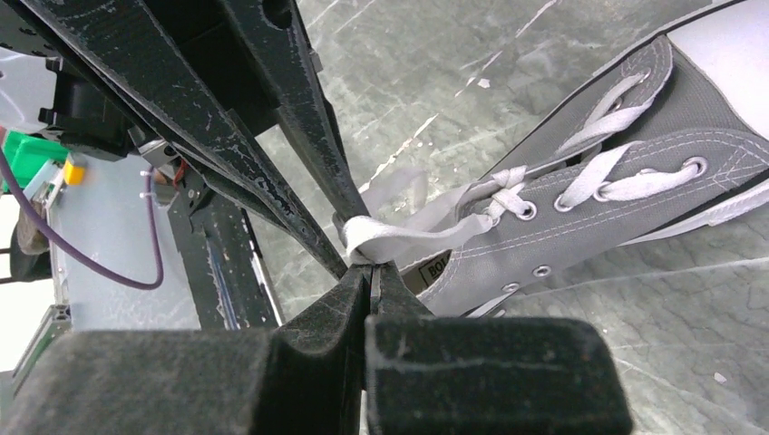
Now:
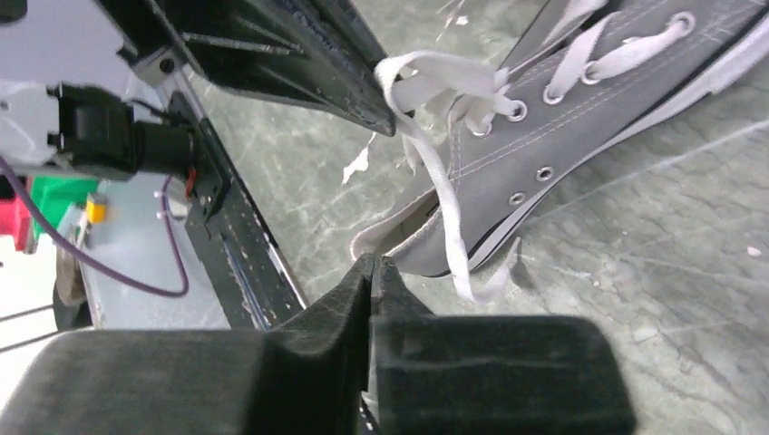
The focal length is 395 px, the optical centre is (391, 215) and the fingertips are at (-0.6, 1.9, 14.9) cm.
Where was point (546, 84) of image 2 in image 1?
[559, 193]
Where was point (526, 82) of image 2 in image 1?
[540, 187]
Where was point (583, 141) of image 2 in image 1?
[583, 250]
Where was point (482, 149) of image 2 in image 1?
[487, 238]
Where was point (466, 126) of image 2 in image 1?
[475, 215]
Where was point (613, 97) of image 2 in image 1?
[619, 217]
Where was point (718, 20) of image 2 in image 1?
[727, 170]
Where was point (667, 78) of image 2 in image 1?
[672, 209]
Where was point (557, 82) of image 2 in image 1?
[570, 193]
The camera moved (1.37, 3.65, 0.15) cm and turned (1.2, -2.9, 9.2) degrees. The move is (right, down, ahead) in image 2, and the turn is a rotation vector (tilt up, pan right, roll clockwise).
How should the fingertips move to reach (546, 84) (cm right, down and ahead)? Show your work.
In image 1: (559, 193)
Lens distortion: small
Corrected for the turn = (559, 193) rotated by (-1.2, 2.9, -9.2) degrees = (578, 172)
Disparity in y = 172 - 84 = 88 px
Pixels from centre = 172 - 215 = -43 px
Depth = (focal length · move down - pixels from centre · move ahead) / disparity = (395 · 3.65 - (-43) · 0.15) / 88 = (1441.75 - (-6.45)) / 88 = 1448.2 / 88 = 16.5 cm
Right of the camera = (x - centre x) · depth / focal length = (546 - 391) · 16.5 / 395 = 6.5 cm
Down from the camera = (y - centre y) · depth / focal length = (84 - 215) · 16.5 / 395 = -5.5 cm
Offset = (right, down, depth) - fingertips = (6.5, -5.5, 16.5) - (-0.6, 1.9, 14.9) = (7.1, -7.4, 1.6) cm
Would the fingertips close on that exact spot? no
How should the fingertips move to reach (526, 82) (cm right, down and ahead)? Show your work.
In image 1: (540, 187)
Lens distortion: small
Corrected for the turn = (540, 187) rotated by (-1.2, 2.9, -9.2) degrees = (557, 169)
Disparity in y = 169 - 82 = 87 px
Pixels from centre = 169 - 215 = -46 px
Depth = (focal length · move down - pixels from centre · move ahead) / disparity = (395 · 3.65 - (-46) · 0.15) / 87 = (1441.75 - (-6.9)) / 87 = 1448.65 / 87 = 16.7 cm
Right of the camera = (x - centre x) · depth / focal length = (526 - 391) · 16.7 / 395 = 5.7 cm
Down from the camera = (y - centre y) · depth / focal length = (82 - 215) · 16.7 / 395 = -5.6 cm
Offset = (right, down, depth) - fingertips = (5.7, -5.6, 16.7) - (-0.6, 1.9, 14.9) = (6.3, -7.5, 1.8) cm
Would the fingertips close on that exact spot? no
